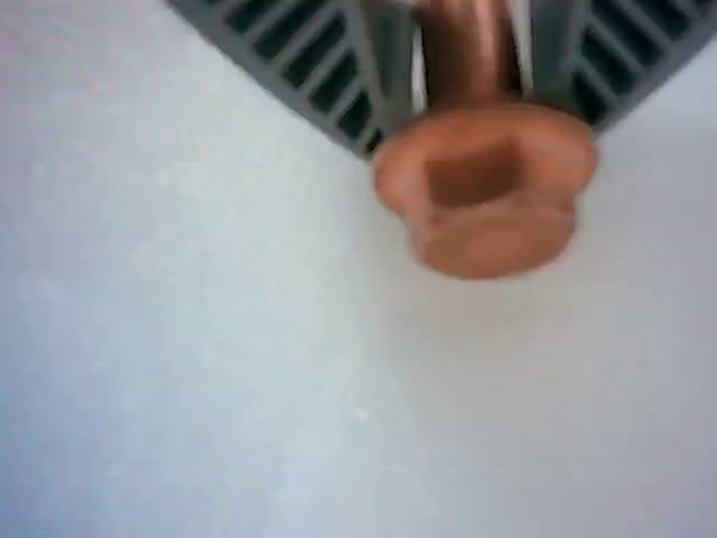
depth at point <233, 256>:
131 millimeters
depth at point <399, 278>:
131 millimeters
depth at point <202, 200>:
126 millimeters
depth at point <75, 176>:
125 millimeters
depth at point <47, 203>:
127 millimeters
